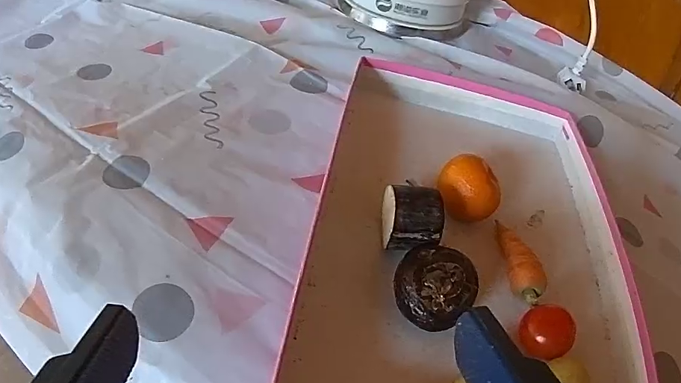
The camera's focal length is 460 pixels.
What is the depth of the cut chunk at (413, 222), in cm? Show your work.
True span: about 3.2 cm
Edge pixels: (412, 184), (414, 246)
Span in pixels = sqrt((414 - 412)^2 + (246 - 184)^2) = 62 px
Depth = focal length * true span / span in pixels = 460 * 3.2 / 62 = 23.7 cm
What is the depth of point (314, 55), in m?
0.405
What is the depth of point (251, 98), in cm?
35.0
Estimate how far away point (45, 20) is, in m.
0.434
